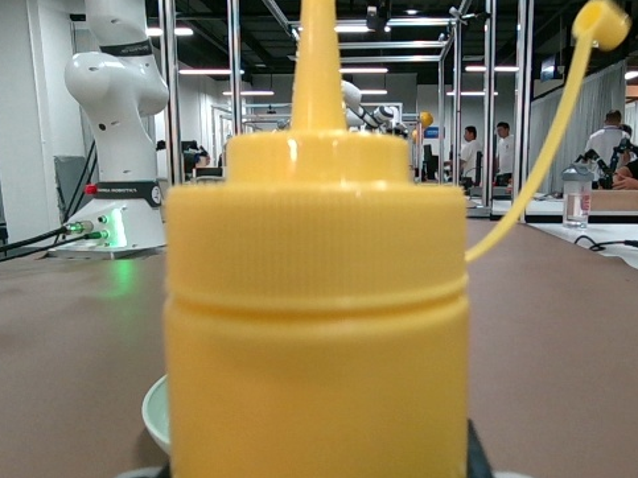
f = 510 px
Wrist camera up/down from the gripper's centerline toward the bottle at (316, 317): up
